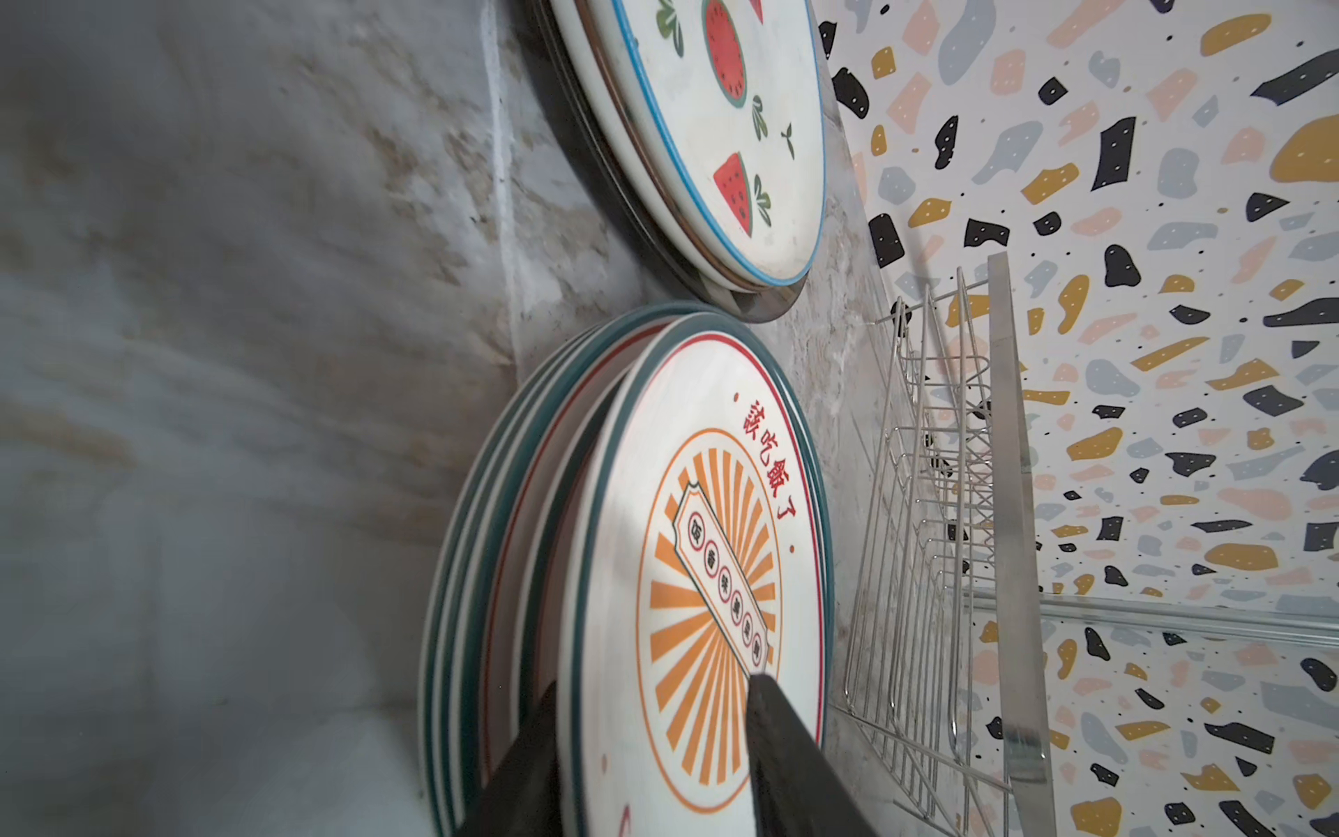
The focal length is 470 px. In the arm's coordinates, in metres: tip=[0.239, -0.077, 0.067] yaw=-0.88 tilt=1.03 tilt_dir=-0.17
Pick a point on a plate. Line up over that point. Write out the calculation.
Plate: at (694, 602)
Where the gripper would land: (626, 689)
Offset right in the picture ≈ 0.041 m
Offset up in the picture ≈ 0.009 m
Picture right, in the arm's axes = (cos(yaw), sin(yaw)) = (cos(-0.88), sin(-0.88)) = (0.637, -0.771)
Picture up, in the arm's axes = (-sin(yaw), cos(yaw)) = (0.771, 0.637)
Move = offset right * picture right + offset up * picture up = 0.041 * (0.637, -0.771) + 0.009 * (0.771, 0.637) = (0.033, -0.026) m
New position = tip + move = (0.239, -0.077) + (0.033, -0.026) = (0.272, -0.103) m
Distance to move = sqrt(0.033^2 + (-0.026)^2) = 0.042 m
Lined up before the move (within 0.02 m)? 0.042 >= 0.02, so no
